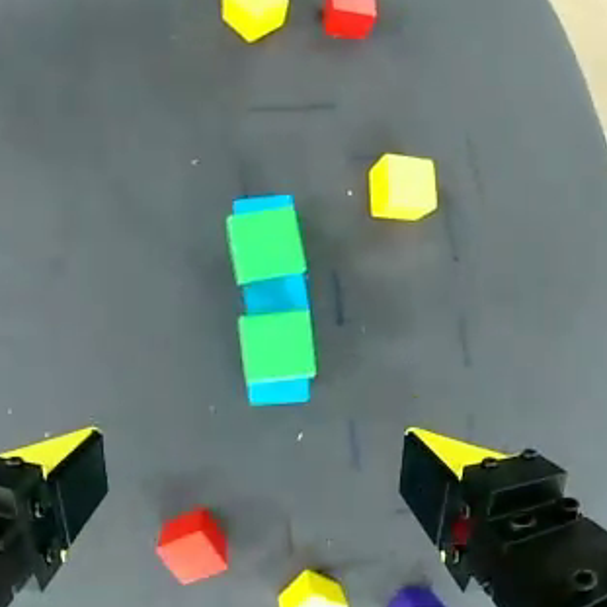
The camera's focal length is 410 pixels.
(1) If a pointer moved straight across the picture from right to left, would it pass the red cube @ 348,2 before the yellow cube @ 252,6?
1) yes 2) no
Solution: 1)
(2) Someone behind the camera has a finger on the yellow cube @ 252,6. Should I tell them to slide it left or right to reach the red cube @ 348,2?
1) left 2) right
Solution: 2)
